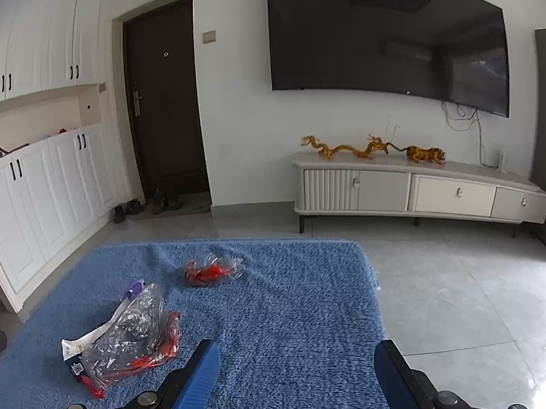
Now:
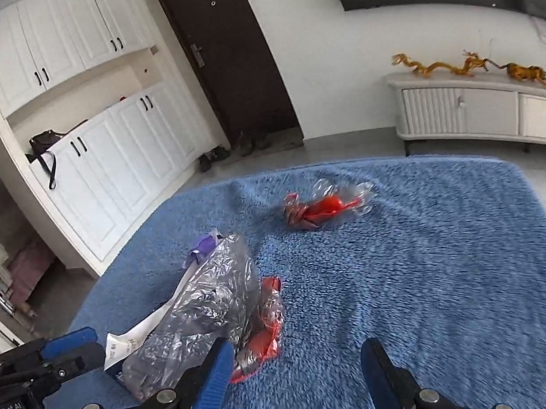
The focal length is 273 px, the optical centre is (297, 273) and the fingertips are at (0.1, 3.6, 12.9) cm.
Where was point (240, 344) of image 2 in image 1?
[154, 348]
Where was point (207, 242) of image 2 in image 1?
[137, 286]
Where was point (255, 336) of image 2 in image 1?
[163, 344]
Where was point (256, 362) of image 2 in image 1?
[163, 359]
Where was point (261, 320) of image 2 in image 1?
[167, 334]
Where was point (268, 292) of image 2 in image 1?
[172, 318]
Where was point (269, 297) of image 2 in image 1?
[173, 321]
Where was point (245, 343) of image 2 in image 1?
[157, 348]
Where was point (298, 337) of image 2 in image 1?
[188, 347]
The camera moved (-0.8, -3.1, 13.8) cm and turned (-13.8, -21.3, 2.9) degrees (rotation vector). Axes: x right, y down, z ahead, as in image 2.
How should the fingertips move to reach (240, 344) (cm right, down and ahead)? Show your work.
Same point in image 1: (154, 348)
Lens distortion: too large to triangulate
Estimated depth ≈ 18.0 cm
Right of the camera ≈ -3.9 cm
Down from the camera ≈ 4.8 cm
From the fingertips = (right, down, depth) - fingertips = (-3.9, 4.8, 18.0) - (0.1, 3.6, 12.9) = (-4.0, 1.2, 5.1) cm
Between the fingers? no
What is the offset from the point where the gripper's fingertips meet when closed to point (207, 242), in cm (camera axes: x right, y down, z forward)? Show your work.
Same point in image 1: (137, 286)
Lens distortion: too large to triangulate
Estimated depth ≈ 21.6 cm
Right of the camera ≈ -7.5 cm
Down from the camera ≈ -2.6 cm
From the fingertips = (right, down, depth) - fingertips = (-7.5, -2.6, 21.6) - (0.1, 3.6, 12.9) = (-7.6, -6.2, 8.7) cm
Between the fingers? no
